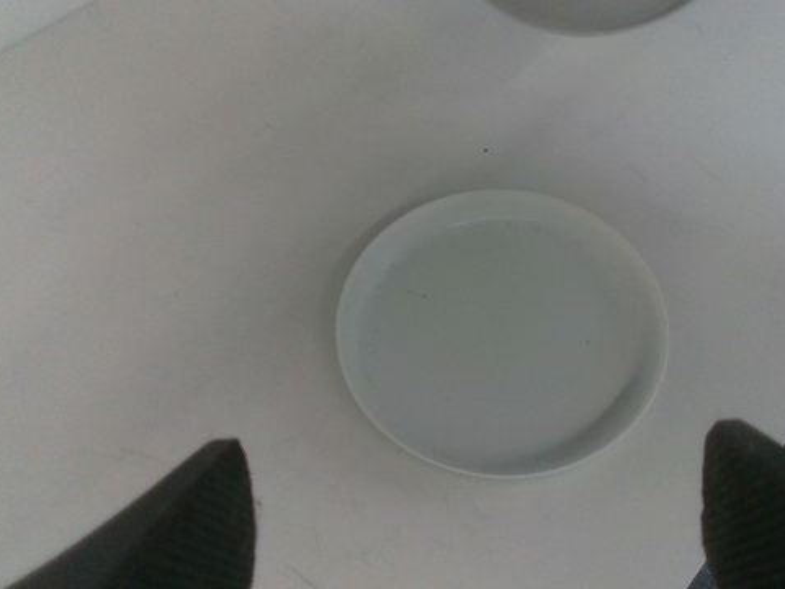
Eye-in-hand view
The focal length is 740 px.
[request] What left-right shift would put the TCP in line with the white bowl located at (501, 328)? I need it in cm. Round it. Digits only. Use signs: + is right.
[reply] 2
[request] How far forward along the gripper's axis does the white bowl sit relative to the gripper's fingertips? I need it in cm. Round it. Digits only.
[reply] 31
